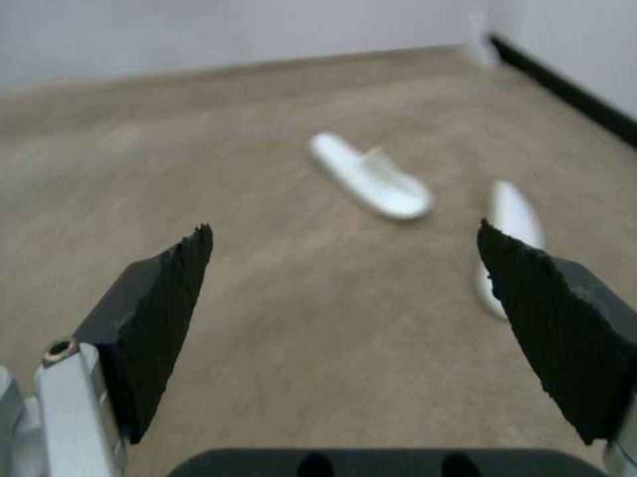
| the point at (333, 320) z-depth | 49.1 cm |
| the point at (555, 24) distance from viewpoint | 98.7 cm |
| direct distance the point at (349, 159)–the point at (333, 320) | 29.3 cm |
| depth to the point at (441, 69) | 103.5 cm |
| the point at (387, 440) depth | 40.0 cm |
